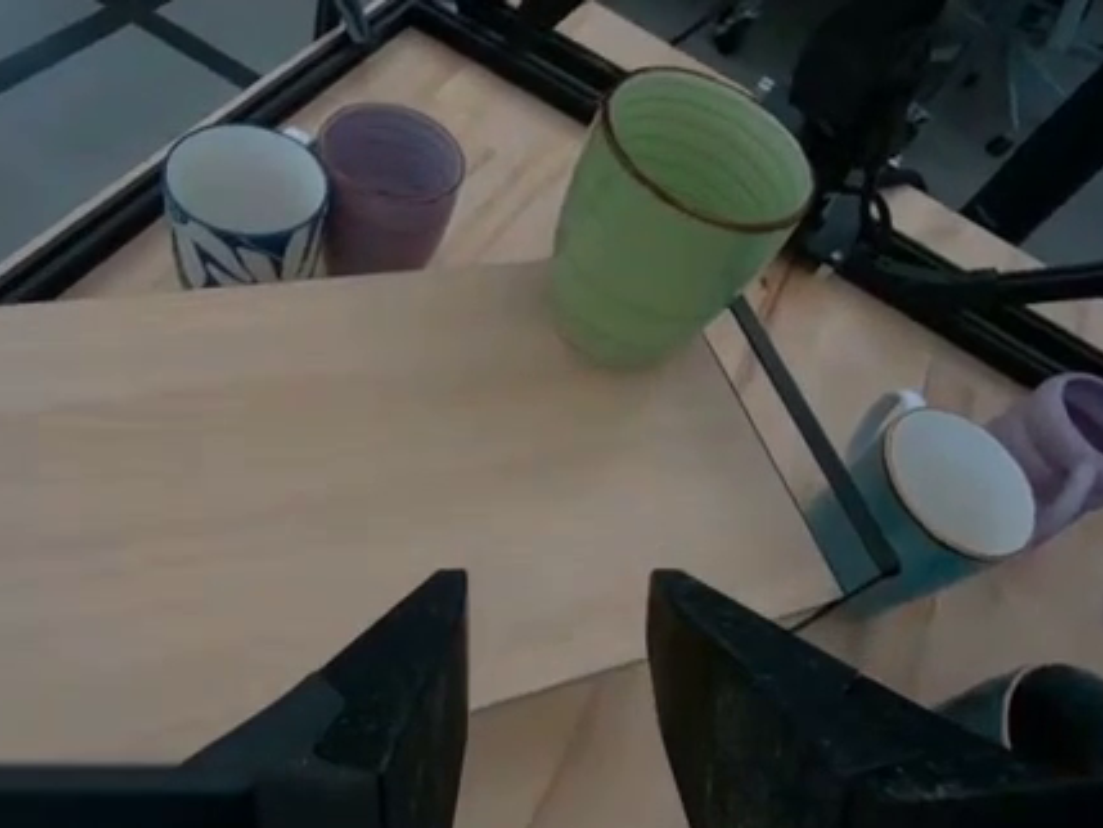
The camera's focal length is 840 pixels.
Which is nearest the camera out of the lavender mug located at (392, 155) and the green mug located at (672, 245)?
The green mug, it seems.
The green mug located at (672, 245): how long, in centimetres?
Roughly 12.1 cm at its longest.
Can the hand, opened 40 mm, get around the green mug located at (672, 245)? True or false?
false
